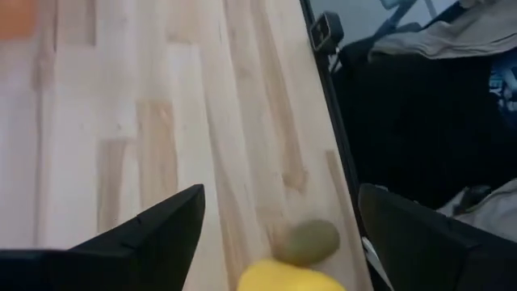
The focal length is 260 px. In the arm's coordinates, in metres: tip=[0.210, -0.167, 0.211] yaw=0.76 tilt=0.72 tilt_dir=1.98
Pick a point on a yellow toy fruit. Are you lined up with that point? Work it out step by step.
Yellow toy fruit: at (270, 275)
Where the gripper would land if it went straight down: (217, 220)
Offset right in the image ~ 0.044 m
Offset up in the image ~ -0.053 m
Image right, in the arm's axes = (cos(yaw), sin(yaw)) = (cos(0.76), sin(0.76)) = (0.725, 0.689)
Image up, in the arm's axes = (-sin(yaw), cos(yaw)) = (-0.689, 0.725)
Move = offset right * image right + offset up * image up = 0.044 * (0.725, 0.689) + (-0.053) * (-0.689, 0.725) = (0.068, -0.008) m
New position = tip + move = (0.210, -0.167) + (0.068, -0.008) = (0.278, -0.175) m
Length of the move = sqrt(0.068**2 + (-0.008)**2) = 0.068 m
Lined up (within 0.02 m)? 0.068 >= 0.02, so no
